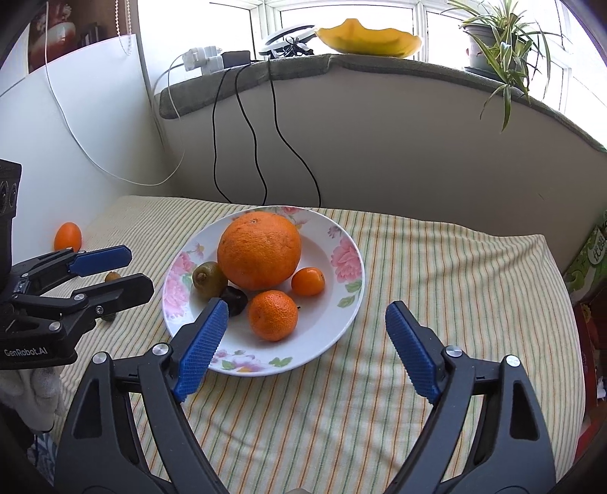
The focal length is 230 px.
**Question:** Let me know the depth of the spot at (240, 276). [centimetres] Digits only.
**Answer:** 17.1

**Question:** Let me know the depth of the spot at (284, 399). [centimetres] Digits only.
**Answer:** 13.8

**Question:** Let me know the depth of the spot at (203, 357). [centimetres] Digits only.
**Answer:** 7.8

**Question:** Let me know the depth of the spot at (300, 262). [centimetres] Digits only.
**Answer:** 22.1

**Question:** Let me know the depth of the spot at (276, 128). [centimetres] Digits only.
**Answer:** 38.0

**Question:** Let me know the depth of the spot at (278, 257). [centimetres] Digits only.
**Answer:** 17.2

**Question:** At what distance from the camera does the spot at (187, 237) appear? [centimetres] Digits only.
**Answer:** 27.9

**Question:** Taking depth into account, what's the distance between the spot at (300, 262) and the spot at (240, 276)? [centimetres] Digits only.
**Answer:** 6.8

